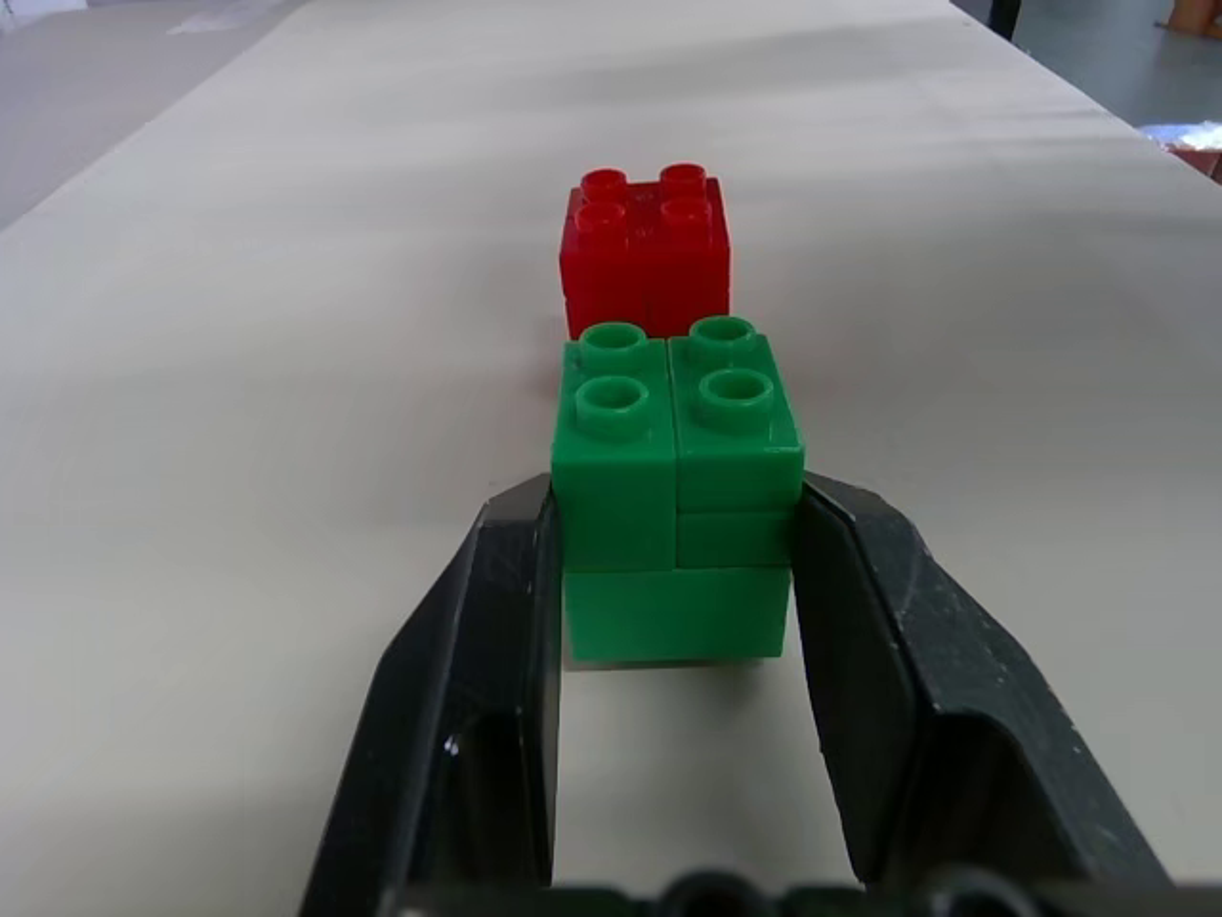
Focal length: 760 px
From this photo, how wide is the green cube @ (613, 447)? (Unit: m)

About 0.015 metres.

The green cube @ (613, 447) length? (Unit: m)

About 0.037 metres.

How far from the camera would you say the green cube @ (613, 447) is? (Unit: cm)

About 9.2 centimetres.

